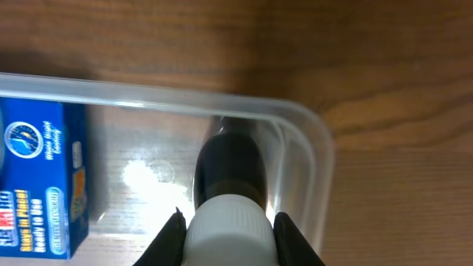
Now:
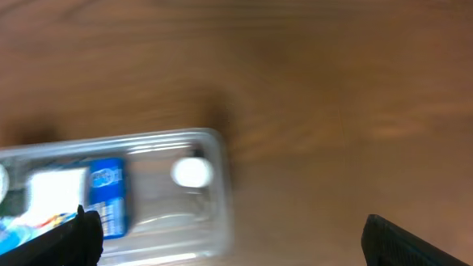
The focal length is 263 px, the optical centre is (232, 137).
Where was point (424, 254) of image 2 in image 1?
on the gripper
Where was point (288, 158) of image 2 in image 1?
[423, 158]
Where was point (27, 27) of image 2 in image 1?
out of view
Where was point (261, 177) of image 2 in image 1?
[365, 183]
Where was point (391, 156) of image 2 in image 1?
out of view
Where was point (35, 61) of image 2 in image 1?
out of view
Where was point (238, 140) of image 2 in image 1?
[347, 108]
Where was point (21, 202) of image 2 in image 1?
out of view
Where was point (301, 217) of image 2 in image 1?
[406, 254]
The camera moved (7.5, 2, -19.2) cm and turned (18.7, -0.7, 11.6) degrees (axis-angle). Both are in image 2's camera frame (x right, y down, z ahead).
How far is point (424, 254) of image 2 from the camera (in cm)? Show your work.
Match in image 1: it moves with the camera, so can't triangulate
Estimated depth ≈ 6.7 cm
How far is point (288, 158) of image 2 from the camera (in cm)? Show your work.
Match in image 1: (423, 158)
Lens distortion: small
Corrected for the turn = (423, 158) rotated by (-18.7, 0.7, -11.6) degrees = (449, 206)
Parallax in x = 449 - 288 = 161 px
Pixels from centre = 449 - 232 = 217 px
Depth = (focal length × move right - pixels from centre × move ahead) / parallax = (263 × 7.5 - 217 × (-19.2)) / 161 = (1972.5 - (-4166.4)) / 161 = 6138.9 / 161 = 38.1 cm
